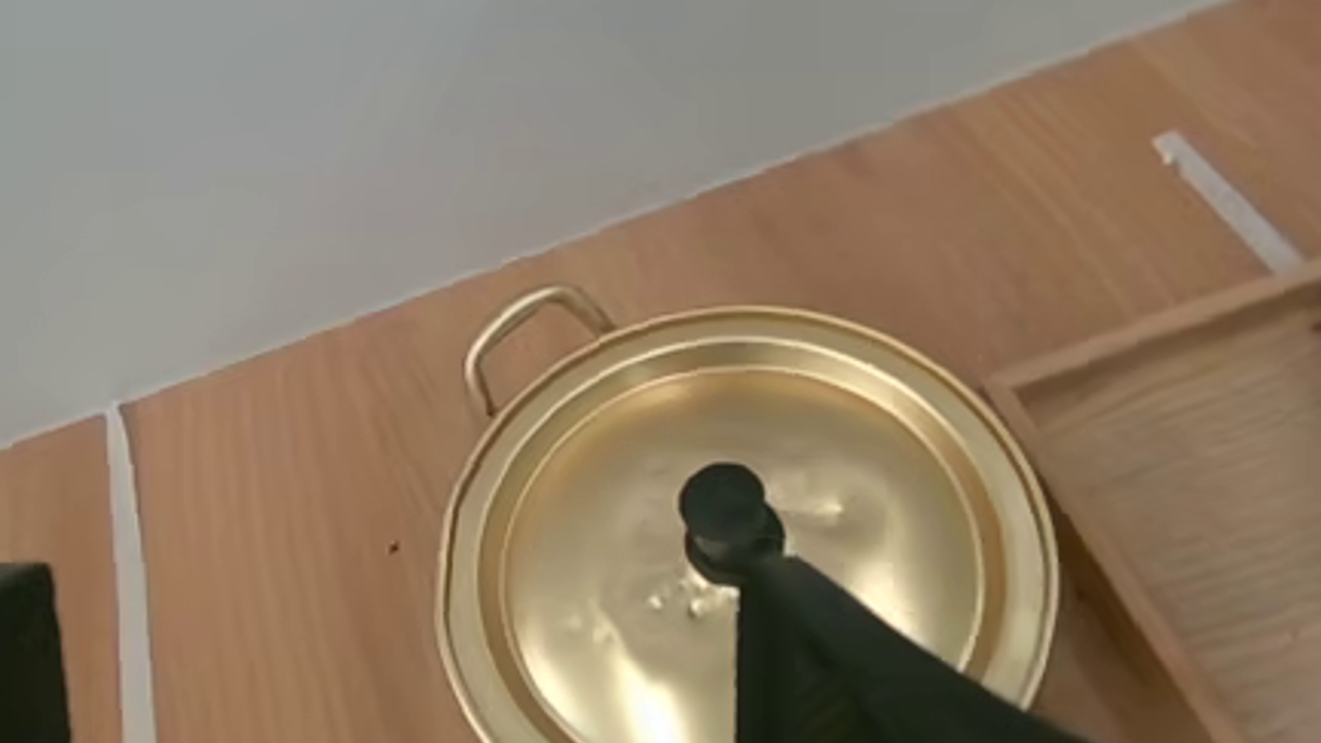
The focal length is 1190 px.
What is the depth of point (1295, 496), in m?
0.368
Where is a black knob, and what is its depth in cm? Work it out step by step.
Pixel: (729, 502)
Endpoints: (685, 545), (770, 503)
Apparent size = sqrt((770 - 685)**2 + (545 - 503)**2) = 95 px
Real size ~ 2.5 cm
Depth = focal length * real size / apparent size = 1190 * 2.5 / 95 = 31.3 cm
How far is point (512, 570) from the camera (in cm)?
35.0
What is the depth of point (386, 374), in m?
0.500
